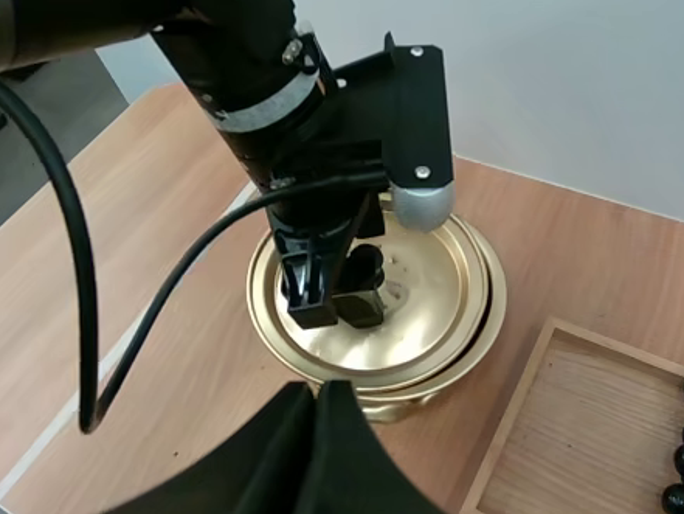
Along the camera's viewing axis, the tray near (583, 502) is 37.8 cm out.
The pot near (430, 331) lies at roughly 39.9 cm from the camera.
The spot at pixel (127, 272) sits deeper in the scene than the spot at pixel (222, 34), by 32.5 cm.
